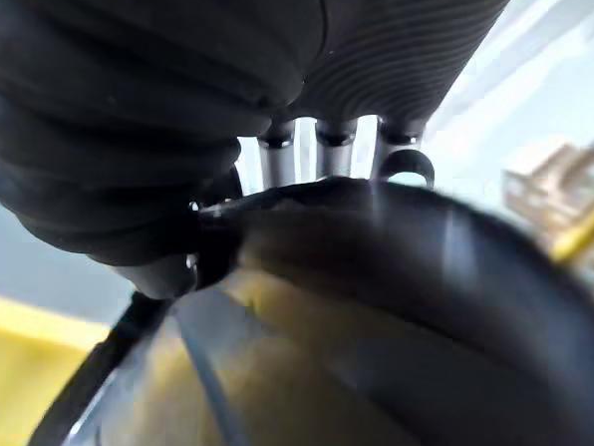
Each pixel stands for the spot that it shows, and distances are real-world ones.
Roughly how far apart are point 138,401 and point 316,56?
8.6cm

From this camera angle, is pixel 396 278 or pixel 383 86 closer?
pixel 396 278

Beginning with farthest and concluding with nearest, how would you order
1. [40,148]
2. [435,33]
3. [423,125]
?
[423,125], [435,33], [40,148]

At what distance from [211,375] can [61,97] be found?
0.052 metres

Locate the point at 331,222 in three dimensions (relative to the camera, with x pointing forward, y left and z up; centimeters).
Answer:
(8.3, -0.9, 0.0)

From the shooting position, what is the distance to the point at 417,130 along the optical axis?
12.3 centimetres

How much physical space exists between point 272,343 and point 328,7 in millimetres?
65

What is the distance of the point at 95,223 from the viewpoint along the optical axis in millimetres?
61

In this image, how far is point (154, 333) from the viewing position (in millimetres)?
86

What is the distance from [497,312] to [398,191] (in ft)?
0.154

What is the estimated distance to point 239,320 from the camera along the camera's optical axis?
0.235ft

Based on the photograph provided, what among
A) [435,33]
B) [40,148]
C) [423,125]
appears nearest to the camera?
[40,148]

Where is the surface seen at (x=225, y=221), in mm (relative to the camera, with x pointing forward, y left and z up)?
(93, 22, 0)

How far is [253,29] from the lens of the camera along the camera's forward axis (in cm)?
4.9

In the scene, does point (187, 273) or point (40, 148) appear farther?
point (187, 273)

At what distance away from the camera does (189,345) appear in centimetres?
7.2

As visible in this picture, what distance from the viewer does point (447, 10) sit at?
0.225 ft

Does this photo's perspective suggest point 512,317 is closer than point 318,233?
Yes

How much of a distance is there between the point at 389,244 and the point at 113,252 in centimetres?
6.9

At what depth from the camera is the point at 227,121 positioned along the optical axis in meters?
0.060

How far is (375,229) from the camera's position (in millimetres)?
79

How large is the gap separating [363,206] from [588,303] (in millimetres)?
53

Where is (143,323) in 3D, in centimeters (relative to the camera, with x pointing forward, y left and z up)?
(10.3, 5.5, -3.6)
